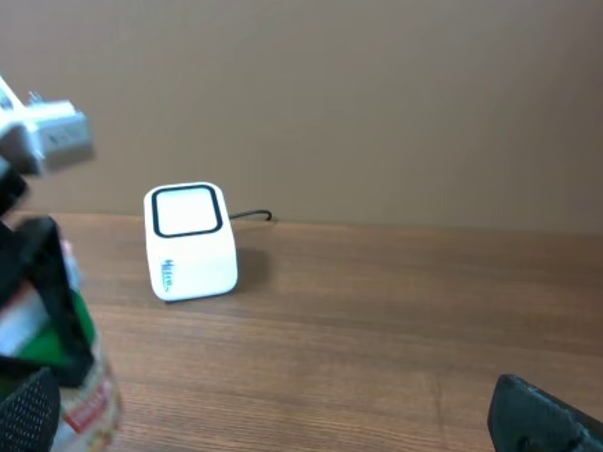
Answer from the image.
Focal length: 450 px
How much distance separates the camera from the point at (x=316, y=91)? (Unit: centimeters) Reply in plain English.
The image puts the point at (x=316, y=91) at a depth of 57.4cm.
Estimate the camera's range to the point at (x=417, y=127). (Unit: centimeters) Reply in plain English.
The point at (x=417, y=127) has a depth from the camera of 58.1cm.
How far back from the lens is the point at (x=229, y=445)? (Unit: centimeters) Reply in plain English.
In this image, the depth of the point at (x=229, y=445) is roughly 30.6cm.
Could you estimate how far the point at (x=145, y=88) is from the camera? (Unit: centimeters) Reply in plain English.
The point at (x=145, y=88) has a depth from the camera of 59.2cm.
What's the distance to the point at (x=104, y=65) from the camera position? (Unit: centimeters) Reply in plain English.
The distance from the camera to the point at (x=104, y=65) is 58.4cm.
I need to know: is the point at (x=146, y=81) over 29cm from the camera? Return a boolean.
True
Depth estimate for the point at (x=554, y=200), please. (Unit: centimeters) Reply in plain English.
From where the picture was taken, the point at (x=554, y=200) is about 60.7cm away.
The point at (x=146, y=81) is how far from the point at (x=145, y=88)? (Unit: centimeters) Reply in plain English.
A straight line from the point at (x=145, y=88) to the point at (x=146, y=81) would be 0.9cm long.
